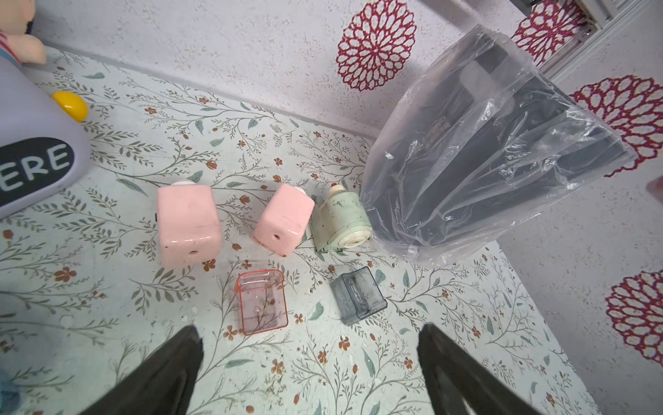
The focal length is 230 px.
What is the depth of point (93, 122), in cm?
30.9
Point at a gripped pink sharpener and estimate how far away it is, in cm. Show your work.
Position in the image: (187, 218)
Endpoints: (184, 180), (193, 263)
Span in pixels = √((193 - 184)² + (263 - 180)²) = 83 px
Physical span ≈ 8.0 cm
Distance from the camera = focal length × physical span / span in pixels = 230 × 8.0 / 83 = 22.2 cm
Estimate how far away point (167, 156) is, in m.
0.330
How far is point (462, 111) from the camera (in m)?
0.270
